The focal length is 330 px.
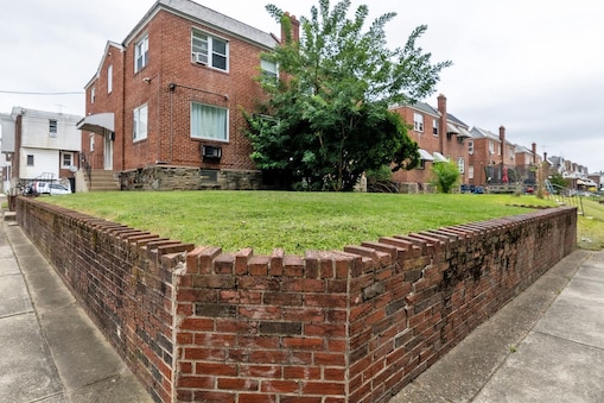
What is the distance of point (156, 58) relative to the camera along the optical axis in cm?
1203

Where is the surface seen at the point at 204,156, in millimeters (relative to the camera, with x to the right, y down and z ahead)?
(-3803, -1782, 12640)

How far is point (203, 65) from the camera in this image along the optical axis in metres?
12.8

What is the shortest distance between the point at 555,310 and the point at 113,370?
15.5 feet

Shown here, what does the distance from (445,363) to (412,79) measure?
38.1 feet

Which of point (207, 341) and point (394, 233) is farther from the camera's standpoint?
point (394, 233)

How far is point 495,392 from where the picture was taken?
2.44 m

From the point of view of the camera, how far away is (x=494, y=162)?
38.9 metres

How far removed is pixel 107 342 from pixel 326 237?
86.1 inches

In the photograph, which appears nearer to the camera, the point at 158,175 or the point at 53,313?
the point at 53,313

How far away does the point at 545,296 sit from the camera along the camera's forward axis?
4610 mm

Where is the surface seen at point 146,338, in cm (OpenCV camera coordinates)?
(-106, 92, 225)

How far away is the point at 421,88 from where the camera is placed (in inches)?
494

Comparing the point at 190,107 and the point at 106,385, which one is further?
the point at 190,107

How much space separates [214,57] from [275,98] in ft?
9.82

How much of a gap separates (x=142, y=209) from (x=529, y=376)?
5.01 metres

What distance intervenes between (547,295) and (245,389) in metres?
4.54

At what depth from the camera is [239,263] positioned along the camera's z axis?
186cm

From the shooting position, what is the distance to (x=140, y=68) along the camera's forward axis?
43.3 ft

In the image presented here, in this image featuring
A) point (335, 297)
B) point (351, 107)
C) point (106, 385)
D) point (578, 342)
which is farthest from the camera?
point (351, 107)

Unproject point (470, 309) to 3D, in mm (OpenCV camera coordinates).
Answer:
(1600, 1021, 3295)

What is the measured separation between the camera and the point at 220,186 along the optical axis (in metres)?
13.3

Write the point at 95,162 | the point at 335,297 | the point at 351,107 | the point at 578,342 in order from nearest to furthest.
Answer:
the point at 335,297, the point at 578,342, the point at 351,107, the point at 95,162
